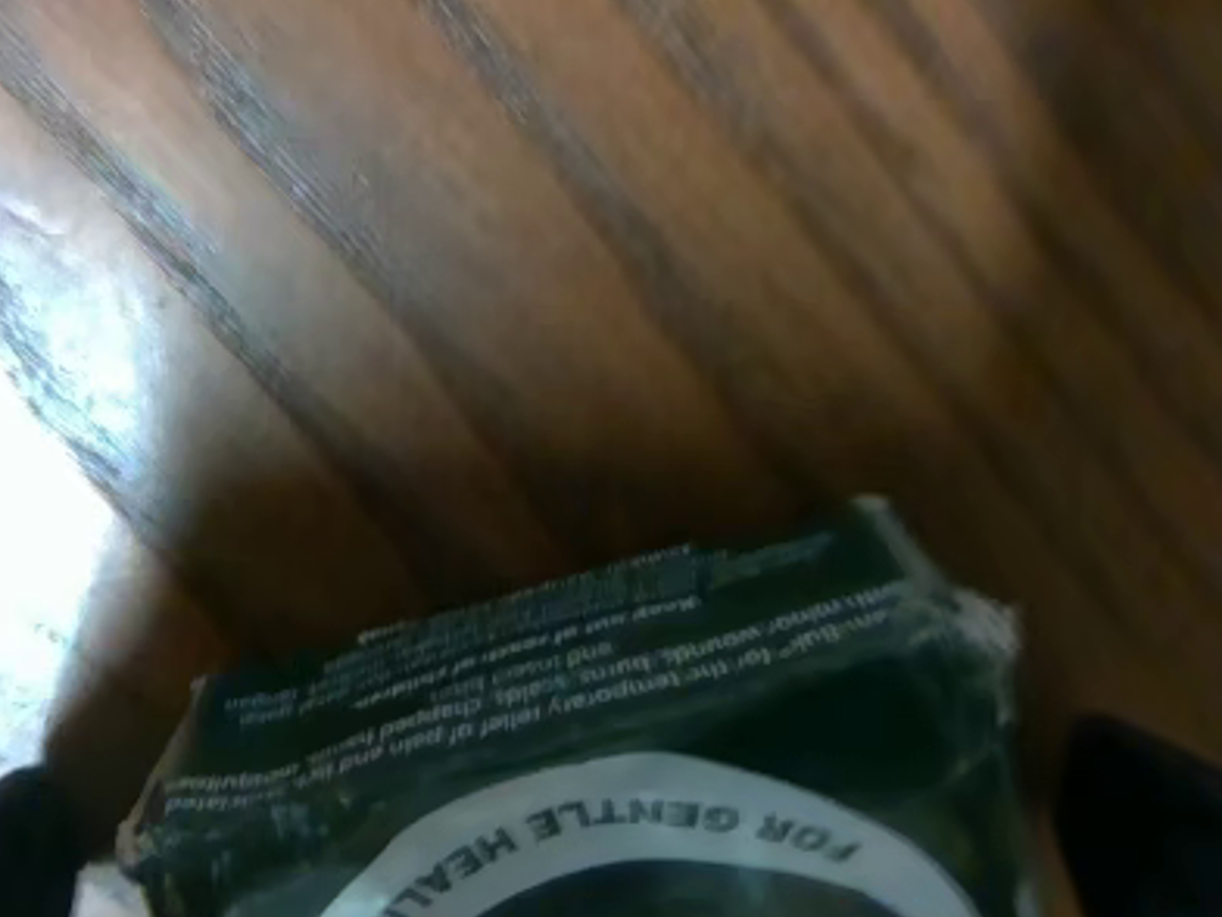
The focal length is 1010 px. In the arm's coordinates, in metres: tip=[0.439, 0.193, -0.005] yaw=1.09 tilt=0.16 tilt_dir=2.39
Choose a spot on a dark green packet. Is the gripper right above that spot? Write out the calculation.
Dark green packet: pixel (625, 800)
Where the gripper would land: (528, 828)
Offset right in the image: about 0.006 m
Offset up in the image: about 0.018 m
Image right, in the arm's axes = (cos(yaw), sin(yaw)) = (cos(1.09), sin(1.09)) = (0.462, 0.887)
Image up, in the arm's axes = (-sin(yaw), cos(yaw)) = (-0.887, 0.462)
Move = offset right * image right + offset up * image up = 0.006 * (0.462, 0.887) + 0.018 * (-0.887, 0.462) = (-0.013, 0.014) m
Goal = tip + move = (0.439, 0.193) + (-0.013, 0.014) = (0.426, 0.207) m
Length of the move = sqrt((-0.013)^2 + 0.014^2) = 0.019 m
Lined up (within 0.02 m)? 0.019 < 0.02, so yes
